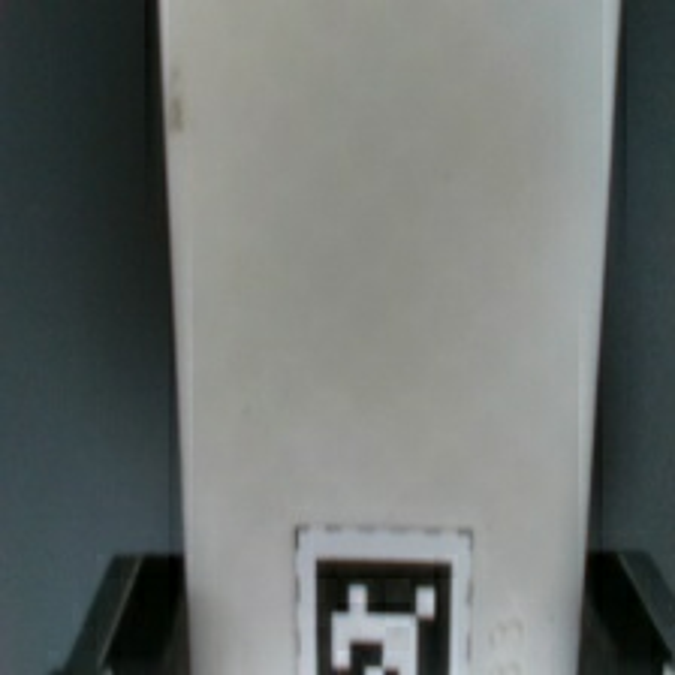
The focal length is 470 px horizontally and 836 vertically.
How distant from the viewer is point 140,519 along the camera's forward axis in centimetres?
11.9

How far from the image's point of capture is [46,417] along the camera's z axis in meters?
0.118

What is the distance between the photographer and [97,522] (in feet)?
0.394

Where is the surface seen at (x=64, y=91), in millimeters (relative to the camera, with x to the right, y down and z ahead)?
(-64, -31, 109)

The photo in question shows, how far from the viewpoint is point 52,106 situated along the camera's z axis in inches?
4.32

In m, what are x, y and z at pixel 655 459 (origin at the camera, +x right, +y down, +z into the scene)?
(0.076, 0.017, 0.116)

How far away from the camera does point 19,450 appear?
0.118 meters

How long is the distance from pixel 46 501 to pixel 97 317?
0.030 meters

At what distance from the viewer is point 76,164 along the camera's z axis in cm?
11.1

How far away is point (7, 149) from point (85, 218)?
2.0 cm

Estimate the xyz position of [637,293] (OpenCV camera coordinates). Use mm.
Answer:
(69, -5, 112)

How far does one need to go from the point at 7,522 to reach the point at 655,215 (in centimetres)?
16.3

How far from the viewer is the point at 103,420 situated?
117mm

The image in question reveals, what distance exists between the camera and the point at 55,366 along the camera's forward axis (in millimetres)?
116

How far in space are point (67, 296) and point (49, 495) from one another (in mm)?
29

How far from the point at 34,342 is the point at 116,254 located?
0.024 meters

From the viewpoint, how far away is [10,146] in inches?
4.35
